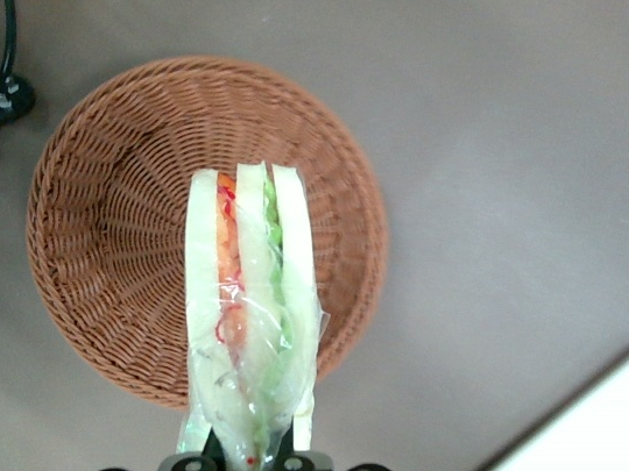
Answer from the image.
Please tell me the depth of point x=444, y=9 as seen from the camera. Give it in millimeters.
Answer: 388
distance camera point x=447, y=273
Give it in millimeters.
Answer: 421
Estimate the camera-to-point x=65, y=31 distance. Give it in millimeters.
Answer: 397
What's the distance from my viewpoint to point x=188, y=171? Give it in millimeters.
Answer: 400
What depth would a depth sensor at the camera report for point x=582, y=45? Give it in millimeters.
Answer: 390
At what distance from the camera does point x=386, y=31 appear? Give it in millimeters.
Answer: 392
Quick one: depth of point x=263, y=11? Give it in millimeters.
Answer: 391
